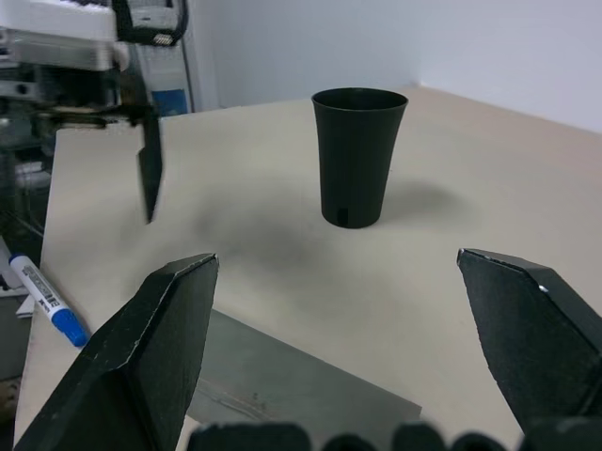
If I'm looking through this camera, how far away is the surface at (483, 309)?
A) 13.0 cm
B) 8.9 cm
B) 8.9 cm
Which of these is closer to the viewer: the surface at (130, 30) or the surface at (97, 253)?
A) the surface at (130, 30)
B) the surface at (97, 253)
A) the surface at (130, 30)
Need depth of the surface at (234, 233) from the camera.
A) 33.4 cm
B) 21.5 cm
A) 33.4 cm
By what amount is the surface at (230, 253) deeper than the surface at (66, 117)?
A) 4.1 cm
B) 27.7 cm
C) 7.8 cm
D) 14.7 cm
C) 7.8 cm
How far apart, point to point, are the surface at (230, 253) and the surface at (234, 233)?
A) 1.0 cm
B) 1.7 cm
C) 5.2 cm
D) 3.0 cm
D) 3.0 cm
